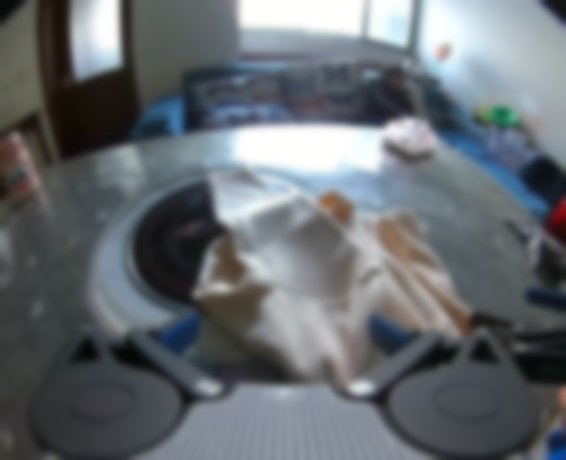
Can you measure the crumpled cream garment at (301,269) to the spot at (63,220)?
A string stretched from the crumpled cream garment at (301,269) to the spot at (63,220) would measure 0.37 meters.
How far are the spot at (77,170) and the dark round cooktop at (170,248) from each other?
The estimated distance from the dark round cooktop at (170,248) to the spot at (77,170) is 0.40 meters.
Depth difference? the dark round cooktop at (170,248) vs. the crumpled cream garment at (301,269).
How much farther the dark round cooktop at (170,248) is than the crumpled cream garment at (301,269) from the camera: 0.04 meters.
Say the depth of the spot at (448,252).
The distance from the camera to the spot at (448,252) is 0.28 meters.
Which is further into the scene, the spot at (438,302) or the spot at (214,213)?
Out of the spot at (438,302) and the spot at (214,213), the one further from the camera is the spot at (214,213).
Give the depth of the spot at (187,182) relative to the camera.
The scene depth at the spot at (187,182) is 0.37 meters.
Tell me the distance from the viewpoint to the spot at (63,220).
In camera coordinates, the spot at (63,220) has a depth of 0.30 meters.
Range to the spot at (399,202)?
In camera coordinates, the spot at (399,202) has a depth of 0.35 meters.
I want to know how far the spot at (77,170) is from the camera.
The z-distance from the camera to the spot at (77,170) is 0.42 meters.
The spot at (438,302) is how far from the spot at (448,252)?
The vector from the spot at (448,252) to the spot at (438,302) has a length of 0.11 meters.
